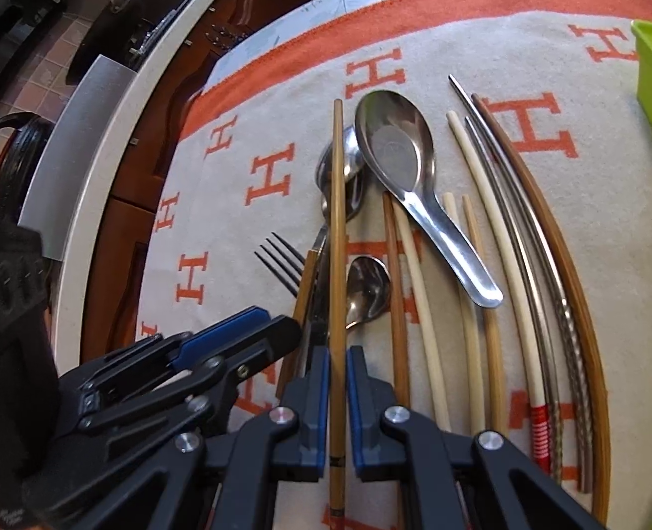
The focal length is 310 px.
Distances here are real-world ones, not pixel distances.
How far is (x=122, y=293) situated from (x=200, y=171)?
23.5 centimetres

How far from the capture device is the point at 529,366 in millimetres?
96

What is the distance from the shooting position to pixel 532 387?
0.306 feet

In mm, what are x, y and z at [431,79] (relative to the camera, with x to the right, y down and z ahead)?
(64, -117, 158)

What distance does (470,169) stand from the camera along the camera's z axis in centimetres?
13.3

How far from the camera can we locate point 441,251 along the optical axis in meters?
0.12

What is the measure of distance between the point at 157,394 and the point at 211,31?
67.3 cm

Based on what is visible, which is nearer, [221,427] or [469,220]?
[221,427]

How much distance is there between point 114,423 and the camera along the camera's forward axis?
7.8cm

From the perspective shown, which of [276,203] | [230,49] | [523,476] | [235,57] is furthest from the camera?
[230,49]

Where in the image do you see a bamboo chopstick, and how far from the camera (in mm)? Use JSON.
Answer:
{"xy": [337, 231], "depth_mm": 131}

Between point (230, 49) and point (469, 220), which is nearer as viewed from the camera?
point (469, 220)

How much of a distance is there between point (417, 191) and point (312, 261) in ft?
0.21

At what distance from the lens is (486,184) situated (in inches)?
4.87

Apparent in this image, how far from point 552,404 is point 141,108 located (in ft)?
1.82

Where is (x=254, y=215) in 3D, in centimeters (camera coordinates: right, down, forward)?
(-5.2, -3.7, 21.7)

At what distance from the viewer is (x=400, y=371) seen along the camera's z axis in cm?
12.6

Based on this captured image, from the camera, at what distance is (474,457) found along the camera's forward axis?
60 millimetres
